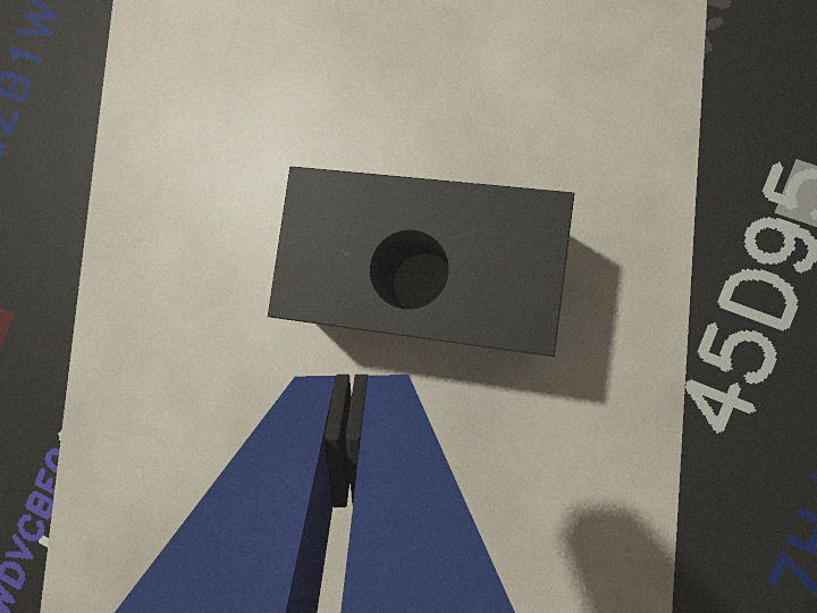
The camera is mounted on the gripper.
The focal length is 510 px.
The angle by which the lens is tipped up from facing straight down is 9°.
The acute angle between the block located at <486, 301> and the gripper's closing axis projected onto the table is 9°.
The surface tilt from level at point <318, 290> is 0°.
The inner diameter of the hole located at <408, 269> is 26 millimeters.
